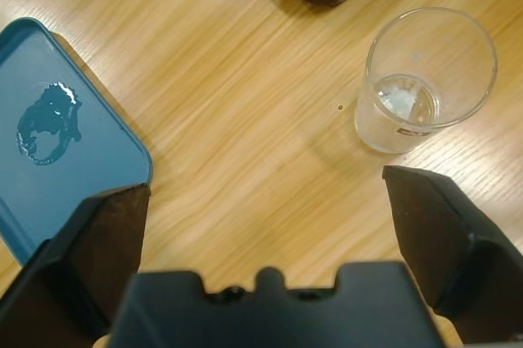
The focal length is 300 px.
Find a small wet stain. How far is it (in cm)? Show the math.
Position in the image: (47, 129)
Endpoints: (23, 153), (77, 99)
Span in pixels = √((77 - 23)² + (153 - 99)²) = 76 px
Physical span ≈ 8.2 cm
Depth = focal length · physical span / span in pixels = 300 · 8.2 / 76 = 32.4 cm
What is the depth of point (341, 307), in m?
0.050
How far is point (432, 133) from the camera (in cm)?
18.9
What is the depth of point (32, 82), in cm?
31.2
